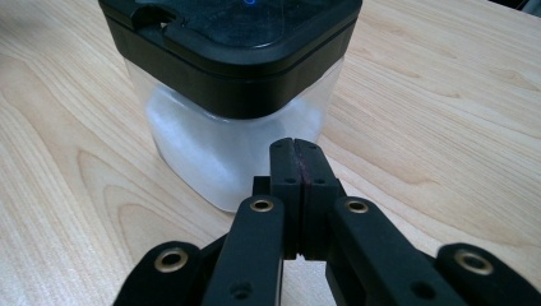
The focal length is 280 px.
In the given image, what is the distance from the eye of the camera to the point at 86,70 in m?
0.20

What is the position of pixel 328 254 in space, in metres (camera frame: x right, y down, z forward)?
(0.017, 0.029, 0.081)

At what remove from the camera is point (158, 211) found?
0.13 m

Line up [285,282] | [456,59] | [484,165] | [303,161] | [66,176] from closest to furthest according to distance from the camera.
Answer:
[303,161], [285,282], [66,176], [484,165], [456,59]

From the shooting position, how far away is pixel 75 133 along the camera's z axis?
0.518 ft

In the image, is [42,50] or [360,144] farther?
[42,50]

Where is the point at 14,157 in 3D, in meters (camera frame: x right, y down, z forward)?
(-0.134, 0.002, 0.144)

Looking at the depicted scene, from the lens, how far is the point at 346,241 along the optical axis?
0.215ft

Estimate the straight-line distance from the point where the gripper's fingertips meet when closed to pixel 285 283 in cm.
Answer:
4.6

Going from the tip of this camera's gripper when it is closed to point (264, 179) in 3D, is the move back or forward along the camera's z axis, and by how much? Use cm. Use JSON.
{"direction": "back", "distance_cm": 2.0}

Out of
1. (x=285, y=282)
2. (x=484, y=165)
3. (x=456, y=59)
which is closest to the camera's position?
(x=285, y=282)

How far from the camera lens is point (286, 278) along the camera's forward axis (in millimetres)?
117

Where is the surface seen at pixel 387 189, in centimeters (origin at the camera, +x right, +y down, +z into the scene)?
(6.4, 1.9, 15.0)

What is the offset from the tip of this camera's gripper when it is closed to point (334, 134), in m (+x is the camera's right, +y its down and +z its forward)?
(0.032, -0.020, 0.061)

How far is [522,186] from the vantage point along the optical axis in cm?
15.9

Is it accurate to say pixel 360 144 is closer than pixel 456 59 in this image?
Yes

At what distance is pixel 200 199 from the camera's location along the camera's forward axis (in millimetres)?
137

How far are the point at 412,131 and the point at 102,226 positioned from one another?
18.5 cm

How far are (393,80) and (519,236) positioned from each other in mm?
129

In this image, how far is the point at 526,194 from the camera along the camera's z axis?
155 mm

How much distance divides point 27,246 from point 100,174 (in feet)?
0.14

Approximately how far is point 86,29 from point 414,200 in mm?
275

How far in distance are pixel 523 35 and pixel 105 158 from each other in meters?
0.40

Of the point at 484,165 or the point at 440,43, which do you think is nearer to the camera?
the point at 484,165

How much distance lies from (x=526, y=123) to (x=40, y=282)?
29.6 centimetres

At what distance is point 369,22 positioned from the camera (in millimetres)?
278

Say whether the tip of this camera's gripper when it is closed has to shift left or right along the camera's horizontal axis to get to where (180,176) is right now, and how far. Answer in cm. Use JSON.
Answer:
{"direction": "left", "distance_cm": 5.4}
